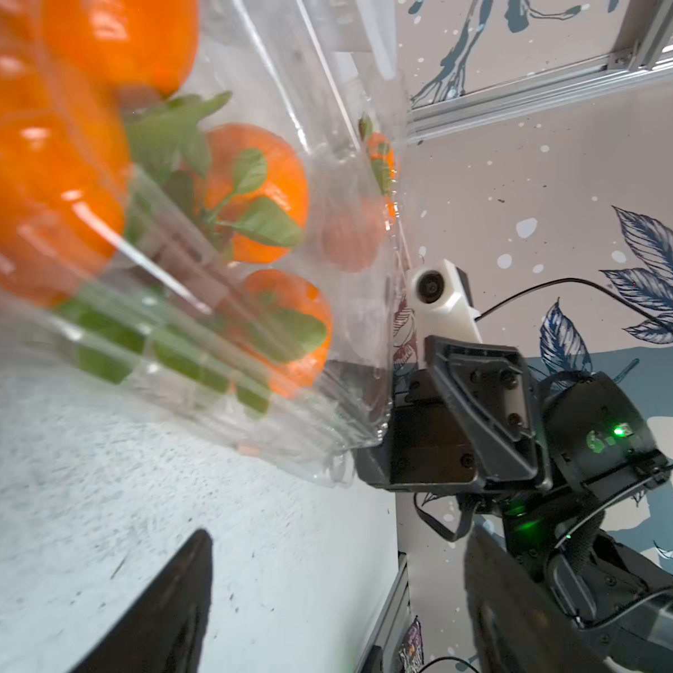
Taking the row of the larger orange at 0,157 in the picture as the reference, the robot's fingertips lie below it.
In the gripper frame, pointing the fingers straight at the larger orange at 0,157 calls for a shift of 6 cm left and 8 cm up.
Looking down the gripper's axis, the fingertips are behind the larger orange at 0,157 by 1 cm.
